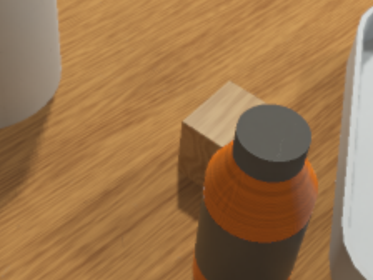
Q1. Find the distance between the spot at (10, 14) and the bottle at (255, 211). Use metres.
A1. Approximately 0.158 m.

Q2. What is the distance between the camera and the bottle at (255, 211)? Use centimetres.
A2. Approximately 29.4 cm.

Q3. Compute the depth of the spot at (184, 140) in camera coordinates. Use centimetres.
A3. Approximately 38.2 cm.

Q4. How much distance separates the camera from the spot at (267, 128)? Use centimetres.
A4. Approximately 28.9 cm.

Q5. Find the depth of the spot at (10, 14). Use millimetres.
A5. Approximately 362 mm.

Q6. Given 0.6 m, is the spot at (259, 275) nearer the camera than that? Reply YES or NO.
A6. YES.

